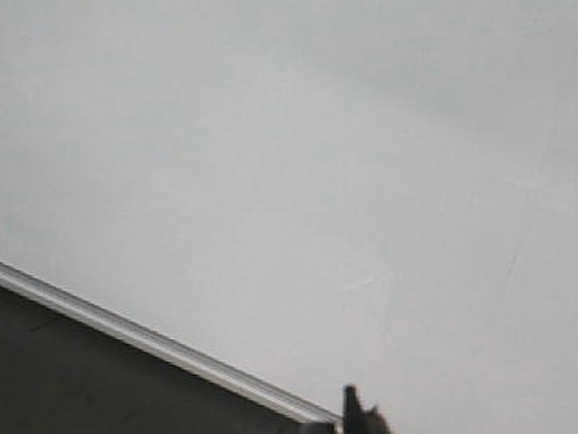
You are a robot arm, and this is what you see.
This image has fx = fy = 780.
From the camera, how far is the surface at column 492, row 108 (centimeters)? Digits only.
38.4
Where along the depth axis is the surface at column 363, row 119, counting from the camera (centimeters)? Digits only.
41.1
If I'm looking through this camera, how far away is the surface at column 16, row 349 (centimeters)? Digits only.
102.3
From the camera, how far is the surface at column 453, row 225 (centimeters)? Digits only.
41.6
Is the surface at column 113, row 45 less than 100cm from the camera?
yes
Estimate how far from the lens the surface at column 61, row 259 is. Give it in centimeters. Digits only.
51.1
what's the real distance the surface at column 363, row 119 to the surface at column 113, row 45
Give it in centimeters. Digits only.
14.8
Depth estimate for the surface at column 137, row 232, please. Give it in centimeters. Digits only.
48.8
